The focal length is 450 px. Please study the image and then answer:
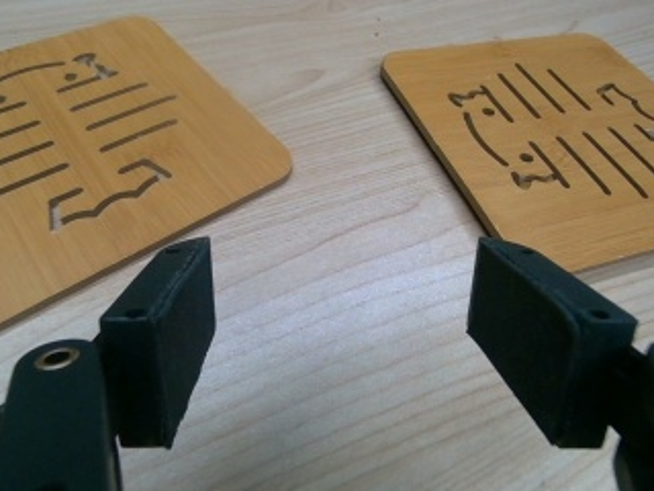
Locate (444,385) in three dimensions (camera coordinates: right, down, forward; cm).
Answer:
(3.6, 4.3, 14.0)

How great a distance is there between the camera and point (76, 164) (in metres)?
0.170

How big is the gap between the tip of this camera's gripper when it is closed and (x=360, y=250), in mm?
53

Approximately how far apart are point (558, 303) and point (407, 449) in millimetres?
73

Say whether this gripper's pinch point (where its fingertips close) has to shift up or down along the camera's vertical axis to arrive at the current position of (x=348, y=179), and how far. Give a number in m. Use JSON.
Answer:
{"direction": "up", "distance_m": 0.035}

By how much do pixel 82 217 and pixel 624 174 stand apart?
0.222 m

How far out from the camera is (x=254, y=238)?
162mm

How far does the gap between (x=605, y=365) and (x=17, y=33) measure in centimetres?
27.6

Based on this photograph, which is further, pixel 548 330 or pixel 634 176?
pixel 634 176

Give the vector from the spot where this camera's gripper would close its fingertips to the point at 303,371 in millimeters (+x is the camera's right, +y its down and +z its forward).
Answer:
(-10, 31, 22)

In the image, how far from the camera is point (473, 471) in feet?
0.415

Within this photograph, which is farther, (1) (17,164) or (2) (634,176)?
(2) (634,176)

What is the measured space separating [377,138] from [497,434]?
0.128 metres

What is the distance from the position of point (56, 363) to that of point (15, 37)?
223 mm

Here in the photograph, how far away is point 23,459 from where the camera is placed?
0.047m

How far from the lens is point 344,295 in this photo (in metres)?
0.153

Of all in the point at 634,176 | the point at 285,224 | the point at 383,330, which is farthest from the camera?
the point at 634,176

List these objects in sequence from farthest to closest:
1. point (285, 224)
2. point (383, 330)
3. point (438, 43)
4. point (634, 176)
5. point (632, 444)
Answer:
point (438, 43) > point (634, 176) > point (285, 224) > point (383, 330) > point (632, 444)

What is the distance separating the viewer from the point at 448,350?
5.78 inches

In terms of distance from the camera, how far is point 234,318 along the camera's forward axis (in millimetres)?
143

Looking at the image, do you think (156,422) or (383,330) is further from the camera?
(383,330)

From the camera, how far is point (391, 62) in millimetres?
228

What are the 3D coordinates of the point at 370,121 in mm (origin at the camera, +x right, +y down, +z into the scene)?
(20, -58, 208)

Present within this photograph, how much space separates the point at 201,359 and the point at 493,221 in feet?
0.419

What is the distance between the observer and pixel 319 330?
0.144m

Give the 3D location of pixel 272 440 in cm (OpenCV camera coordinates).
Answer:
(-1.5, 5.5, 12.3)

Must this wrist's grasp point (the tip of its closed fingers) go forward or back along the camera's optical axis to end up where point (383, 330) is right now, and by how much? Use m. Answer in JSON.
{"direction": "forward", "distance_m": 0.034}
